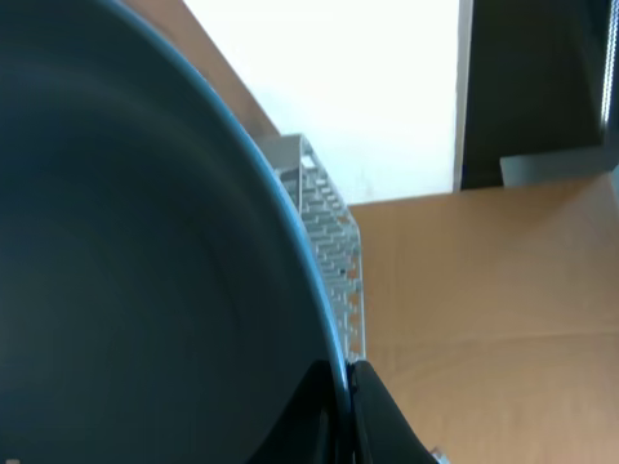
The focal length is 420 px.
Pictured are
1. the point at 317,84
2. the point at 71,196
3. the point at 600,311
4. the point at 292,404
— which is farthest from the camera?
the point at 600,311

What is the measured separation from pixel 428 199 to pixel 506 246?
0.823 feet

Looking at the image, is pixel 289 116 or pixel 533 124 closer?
pixel 289 116

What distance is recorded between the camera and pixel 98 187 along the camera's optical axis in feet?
0.439

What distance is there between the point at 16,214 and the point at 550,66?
1014 mm

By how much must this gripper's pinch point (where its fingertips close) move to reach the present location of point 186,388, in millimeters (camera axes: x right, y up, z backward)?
(-44, -15, -39)

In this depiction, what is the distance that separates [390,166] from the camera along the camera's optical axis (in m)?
1.023

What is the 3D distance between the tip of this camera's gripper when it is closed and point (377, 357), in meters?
1.089

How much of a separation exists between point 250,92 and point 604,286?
0.949m

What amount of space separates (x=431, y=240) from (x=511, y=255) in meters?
0.214

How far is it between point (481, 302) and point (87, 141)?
1101mm

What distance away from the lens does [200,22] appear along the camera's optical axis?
58.6cm

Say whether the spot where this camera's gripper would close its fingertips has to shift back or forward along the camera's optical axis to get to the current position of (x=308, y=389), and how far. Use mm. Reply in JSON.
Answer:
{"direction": "back", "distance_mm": 18}

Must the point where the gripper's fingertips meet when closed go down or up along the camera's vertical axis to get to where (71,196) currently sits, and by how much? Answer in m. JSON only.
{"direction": "up", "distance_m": 0.045}

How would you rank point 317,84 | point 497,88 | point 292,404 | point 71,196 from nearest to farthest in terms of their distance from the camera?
point 292,404, point 71,196, point 317,84, point 497,88

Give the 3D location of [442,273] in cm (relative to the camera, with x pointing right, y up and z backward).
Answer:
(36.8, -11.5, -112.9)

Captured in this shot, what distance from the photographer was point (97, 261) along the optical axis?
0.456 feet

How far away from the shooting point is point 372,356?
1.130 metres

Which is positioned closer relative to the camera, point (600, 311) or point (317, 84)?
point (317, 84)

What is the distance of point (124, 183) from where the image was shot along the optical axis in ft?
0.428

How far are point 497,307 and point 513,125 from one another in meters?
0.465

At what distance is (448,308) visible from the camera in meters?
1.099

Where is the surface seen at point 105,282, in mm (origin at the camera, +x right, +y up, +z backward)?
(-66, -16, -139)

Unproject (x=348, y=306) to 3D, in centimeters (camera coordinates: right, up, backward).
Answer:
(9.8, -18.0, -101.8)

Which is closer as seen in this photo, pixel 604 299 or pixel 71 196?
pixel 71 196

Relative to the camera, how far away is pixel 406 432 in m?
0.062

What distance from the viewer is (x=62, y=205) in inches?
5.47
